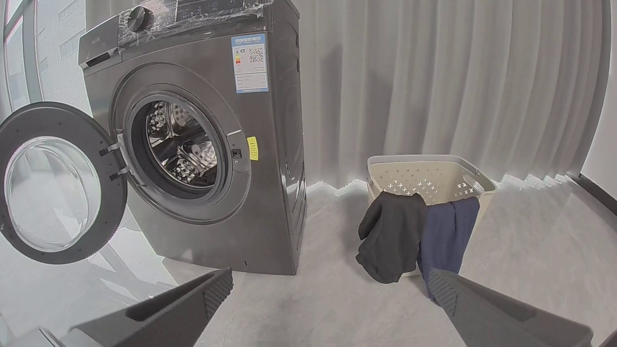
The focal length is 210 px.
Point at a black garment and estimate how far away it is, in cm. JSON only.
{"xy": [391, 229], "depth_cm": 48.7}
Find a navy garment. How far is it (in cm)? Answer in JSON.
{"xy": [450, 222], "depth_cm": 49.3}
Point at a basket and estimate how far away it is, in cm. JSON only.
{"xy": [442, 179], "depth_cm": 74.7}
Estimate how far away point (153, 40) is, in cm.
32.7
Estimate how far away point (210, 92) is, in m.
0.39
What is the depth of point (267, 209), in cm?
51.7
